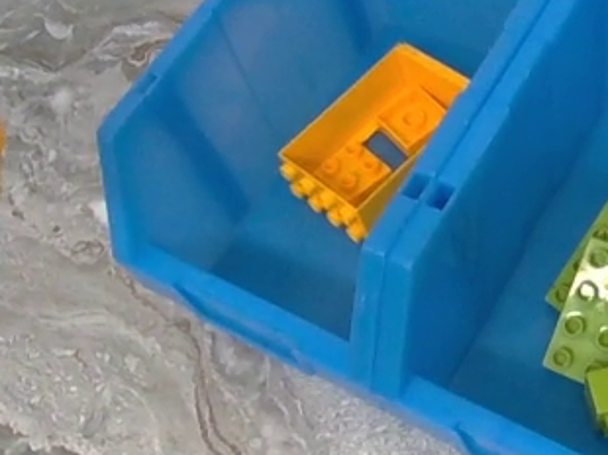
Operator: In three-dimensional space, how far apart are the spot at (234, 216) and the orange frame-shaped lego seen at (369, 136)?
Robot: 0.090 metres
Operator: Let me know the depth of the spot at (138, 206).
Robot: 0.376 metres
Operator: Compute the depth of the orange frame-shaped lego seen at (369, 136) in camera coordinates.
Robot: 0.447 metres
